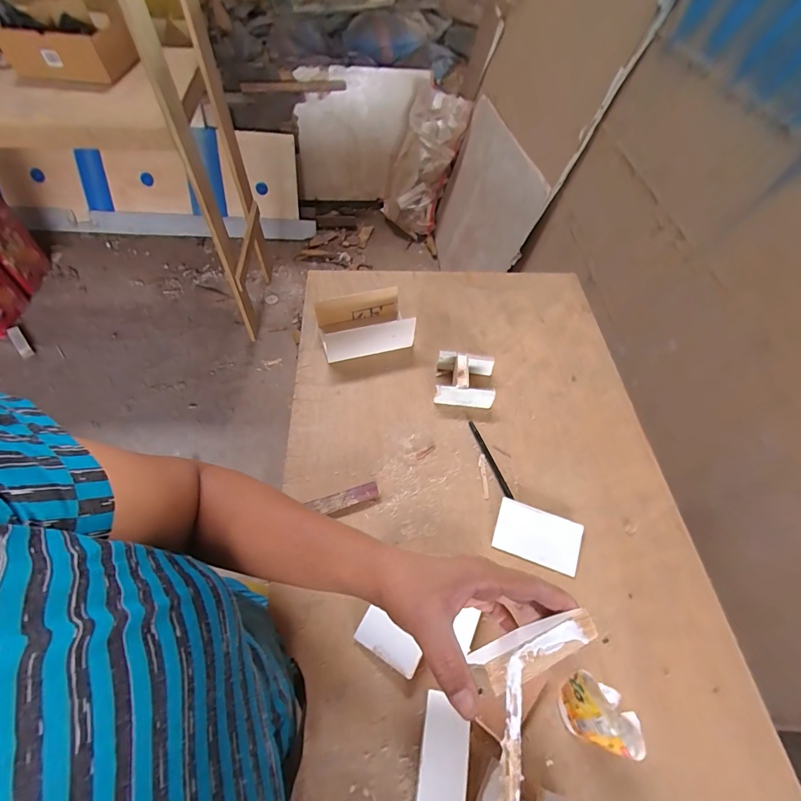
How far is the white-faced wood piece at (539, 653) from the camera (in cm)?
24.8
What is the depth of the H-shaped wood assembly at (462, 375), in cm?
61.2
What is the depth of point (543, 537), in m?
0.500
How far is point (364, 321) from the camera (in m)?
0.620
